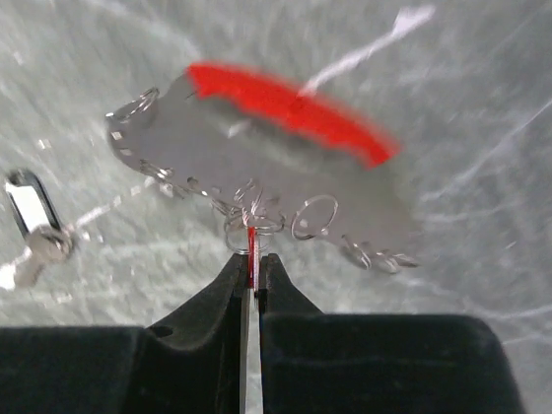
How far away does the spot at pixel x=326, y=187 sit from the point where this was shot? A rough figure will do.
About 23 cm.
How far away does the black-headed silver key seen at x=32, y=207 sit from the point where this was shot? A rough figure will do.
About 23 cm.
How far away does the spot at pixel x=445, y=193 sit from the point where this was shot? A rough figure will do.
About 23 cm.
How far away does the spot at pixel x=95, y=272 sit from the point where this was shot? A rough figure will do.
About 24 cm.
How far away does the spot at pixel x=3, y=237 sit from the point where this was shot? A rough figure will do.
About 24 cm.
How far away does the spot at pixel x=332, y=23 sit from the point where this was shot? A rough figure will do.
About 21 cm.
